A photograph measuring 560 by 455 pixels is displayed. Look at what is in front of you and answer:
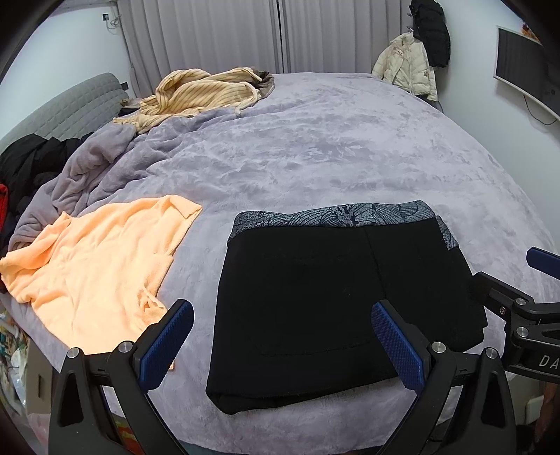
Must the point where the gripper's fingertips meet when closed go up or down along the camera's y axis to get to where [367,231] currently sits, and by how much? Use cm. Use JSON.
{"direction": "up", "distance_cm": 4.2}

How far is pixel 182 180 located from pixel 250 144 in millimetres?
182

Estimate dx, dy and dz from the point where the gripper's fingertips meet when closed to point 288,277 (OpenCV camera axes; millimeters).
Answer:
(7, 1, 68)

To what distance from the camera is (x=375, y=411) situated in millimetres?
151

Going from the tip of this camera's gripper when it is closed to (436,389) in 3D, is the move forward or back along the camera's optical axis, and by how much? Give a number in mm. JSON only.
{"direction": "back", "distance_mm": 89}

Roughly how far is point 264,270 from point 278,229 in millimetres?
48

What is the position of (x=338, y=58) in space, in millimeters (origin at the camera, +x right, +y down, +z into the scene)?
(480, -1535, 1311)

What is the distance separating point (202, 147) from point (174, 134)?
18.4 centimetres

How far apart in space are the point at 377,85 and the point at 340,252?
1.195 m

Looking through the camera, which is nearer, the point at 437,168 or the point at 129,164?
the point at 437,168

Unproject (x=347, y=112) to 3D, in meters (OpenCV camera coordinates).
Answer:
(0.202, -0.391, 0.568)

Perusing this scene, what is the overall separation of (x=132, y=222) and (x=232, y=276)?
0.301 m

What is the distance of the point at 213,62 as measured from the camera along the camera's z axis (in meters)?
1.312

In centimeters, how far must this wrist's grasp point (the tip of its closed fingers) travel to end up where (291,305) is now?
5.8

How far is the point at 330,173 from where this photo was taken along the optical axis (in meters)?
0.387

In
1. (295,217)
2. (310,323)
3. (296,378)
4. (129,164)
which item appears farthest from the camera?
(129,164)

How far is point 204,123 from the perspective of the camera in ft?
2.075

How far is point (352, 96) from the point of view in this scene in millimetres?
735

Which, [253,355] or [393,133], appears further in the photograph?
[393,133]

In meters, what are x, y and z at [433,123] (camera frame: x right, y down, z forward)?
(0.551, -0.420, 0.554)

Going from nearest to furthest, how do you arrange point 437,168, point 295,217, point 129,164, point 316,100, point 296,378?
point 296,378
point 295,217
point 437,168
point 129,164
point 316,100

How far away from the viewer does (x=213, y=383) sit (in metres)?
0.149

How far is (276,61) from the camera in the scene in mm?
1353

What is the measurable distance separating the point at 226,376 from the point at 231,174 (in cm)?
36.4

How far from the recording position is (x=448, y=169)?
0.370m

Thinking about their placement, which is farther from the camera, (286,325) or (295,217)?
(295,217)

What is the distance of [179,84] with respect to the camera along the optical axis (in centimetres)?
68.1
